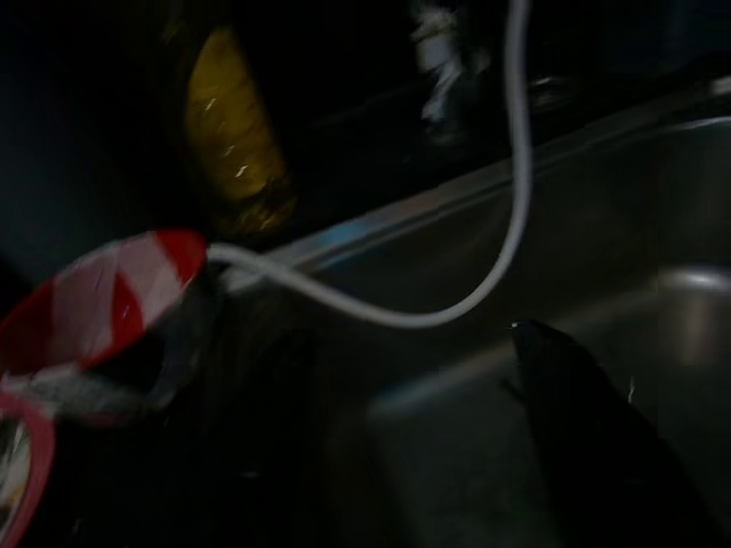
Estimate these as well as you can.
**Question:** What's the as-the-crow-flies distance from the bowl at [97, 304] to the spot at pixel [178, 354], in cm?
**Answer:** Around 11.5 centimetres, point to point.

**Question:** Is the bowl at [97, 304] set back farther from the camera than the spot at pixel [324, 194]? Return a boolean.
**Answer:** false

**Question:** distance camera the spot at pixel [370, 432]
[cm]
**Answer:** Roughly 48.6 centimetres.

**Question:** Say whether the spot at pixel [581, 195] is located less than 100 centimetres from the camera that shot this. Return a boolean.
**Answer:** true

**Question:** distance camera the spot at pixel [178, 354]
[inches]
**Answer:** It's roughly 9.6 inches from the lens.

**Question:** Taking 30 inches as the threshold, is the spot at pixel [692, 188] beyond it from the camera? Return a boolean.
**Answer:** false

